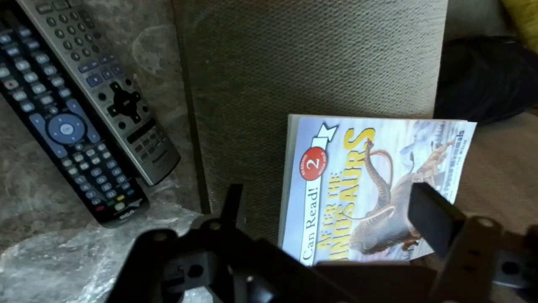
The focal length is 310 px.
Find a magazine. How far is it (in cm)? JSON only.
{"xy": [357, 158], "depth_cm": 24.6}
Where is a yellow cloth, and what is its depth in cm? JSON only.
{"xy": [526, 13], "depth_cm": 63.8}
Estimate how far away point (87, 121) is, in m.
0.244
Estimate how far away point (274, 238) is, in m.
0.273
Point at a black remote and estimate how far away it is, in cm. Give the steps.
Position in the image: (42, 95)
Endpoints: (34, 137), (83, 101)
Size in the image = √((83 − 34)² + (137 − 101)²) = 61 px
True size ≈ 4.6 cm
Distance = focal length × true size ÷ size in the image = 310 × 4.6 ÷ 61 = 23.4 cm
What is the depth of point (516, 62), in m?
0.577
